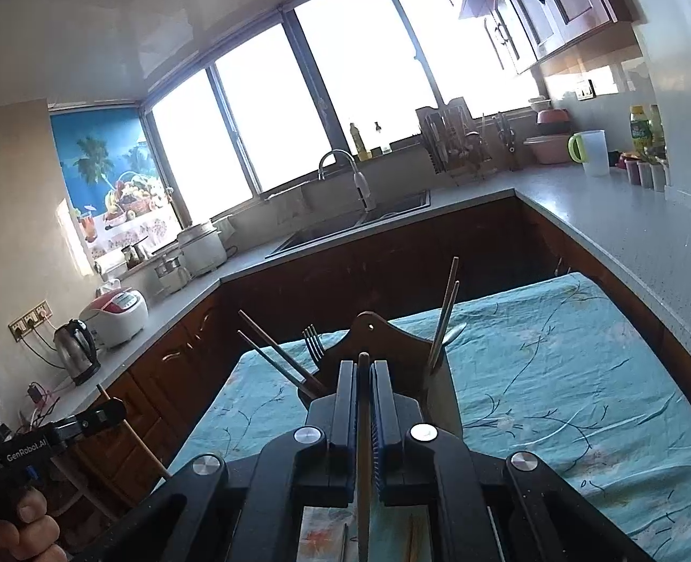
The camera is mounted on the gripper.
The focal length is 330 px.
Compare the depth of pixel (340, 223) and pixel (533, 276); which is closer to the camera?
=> Pixel (533, 276).
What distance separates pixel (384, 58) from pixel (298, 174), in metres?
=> ~0.93 metres.
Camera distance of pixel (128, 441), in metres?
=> ~0.88 metres.
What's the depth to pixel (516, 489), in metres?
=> ~0.05 metres.
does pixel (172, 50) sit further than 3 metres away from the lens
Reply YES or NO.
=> NO.
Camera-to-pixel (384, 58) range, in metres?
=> ~1.62 metres.
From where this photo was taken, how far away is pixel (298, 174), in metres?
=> ~2.05 metres.
